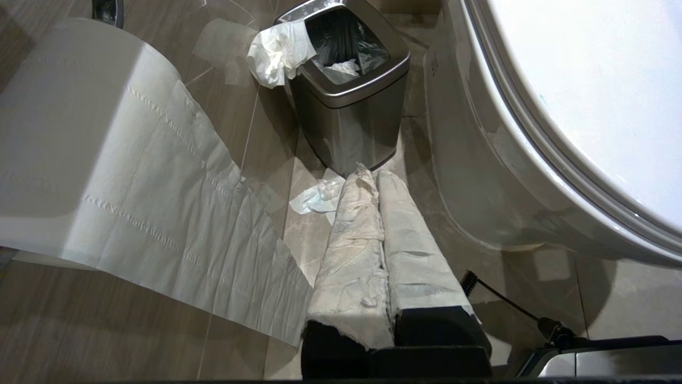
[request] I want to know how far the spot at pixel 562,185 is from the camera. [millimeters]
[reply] 314 millimeters
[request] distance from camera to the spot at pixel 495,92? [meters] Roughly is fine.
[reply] 0.36 meters
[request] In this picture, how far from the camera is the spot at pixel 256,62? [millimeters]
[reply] 506 millimeters
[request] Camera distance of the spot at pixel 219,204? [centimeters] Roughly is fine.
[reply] 22 centimeters
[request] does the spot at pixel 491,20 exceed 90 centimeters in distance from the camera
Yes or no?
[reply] No
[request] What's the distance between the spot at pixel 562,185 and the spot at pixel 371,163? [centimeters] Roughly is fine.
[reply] 45 centimeters
